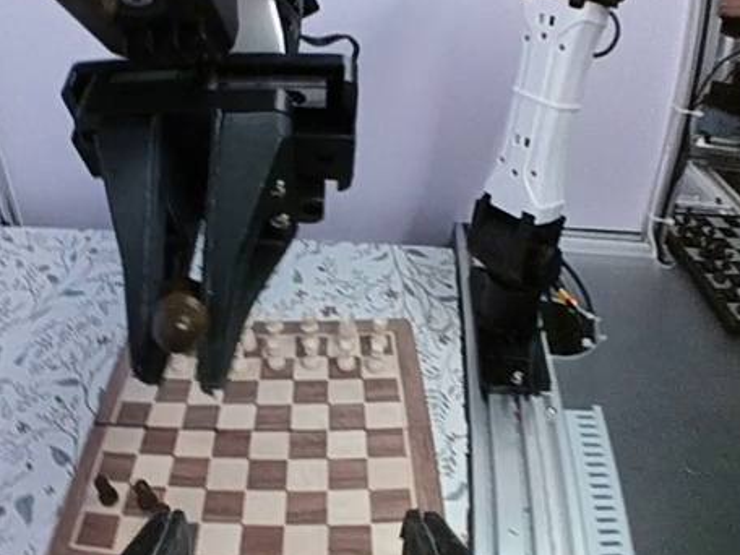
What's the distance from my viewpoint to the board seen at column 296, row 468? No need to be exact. 0.40 metres
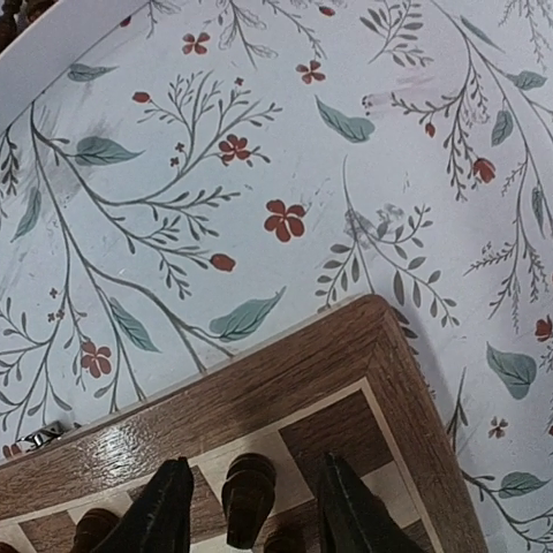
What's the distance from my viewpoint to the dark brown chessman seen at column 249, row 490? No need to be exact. 0.10 metres
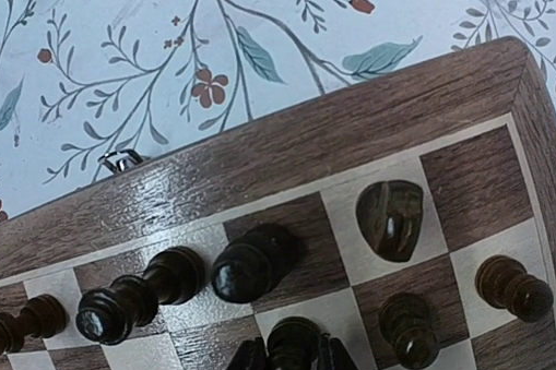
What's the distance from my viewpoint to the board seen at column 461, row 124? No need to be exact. 0.10 metres
